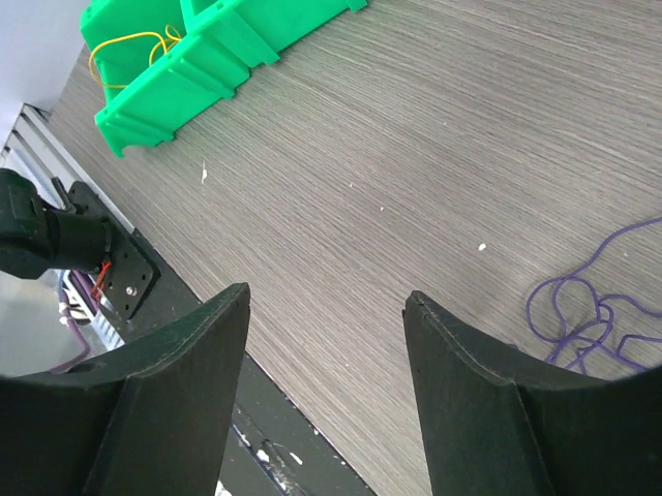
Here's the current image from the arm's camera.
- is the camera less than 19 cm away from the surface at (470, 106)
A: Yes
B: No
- B: No
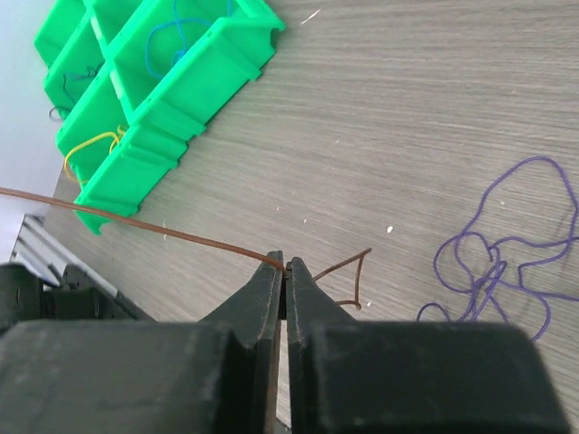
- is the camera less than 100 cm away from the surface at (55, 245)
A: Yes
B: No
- A: Yes
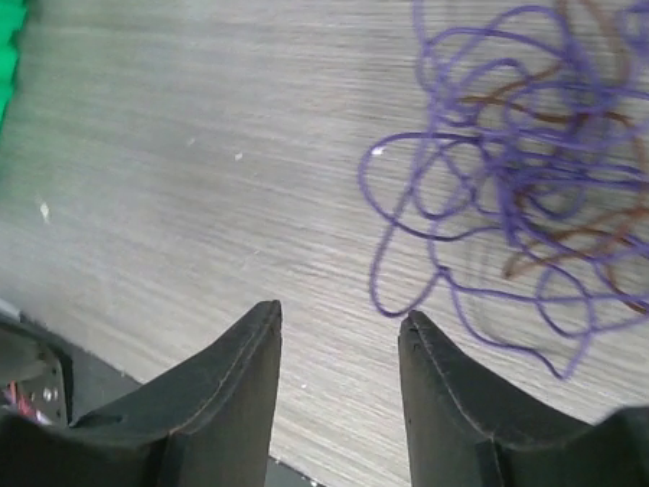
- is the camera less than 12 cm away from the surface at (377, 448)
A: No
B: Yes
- A: No
